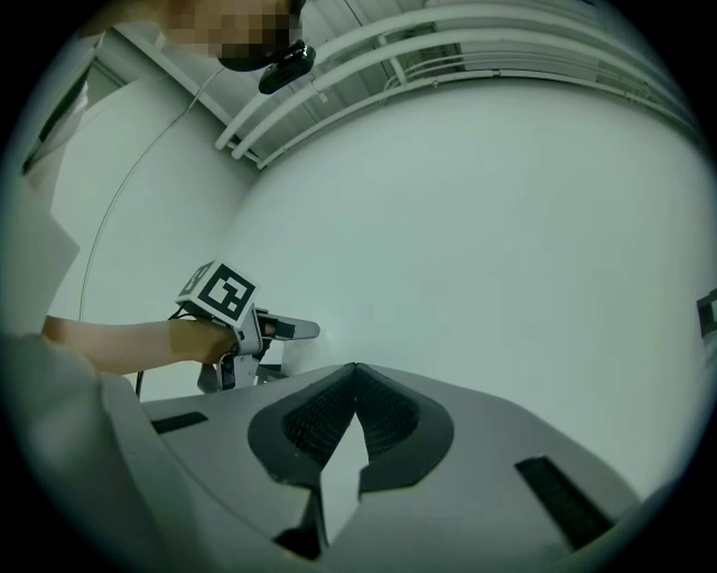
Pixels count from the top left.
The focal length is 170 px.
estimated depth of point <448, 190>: 36 centimeters
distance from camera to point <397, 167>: 47 centimeters
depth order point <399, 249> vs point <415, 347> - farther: Point <399, 249>
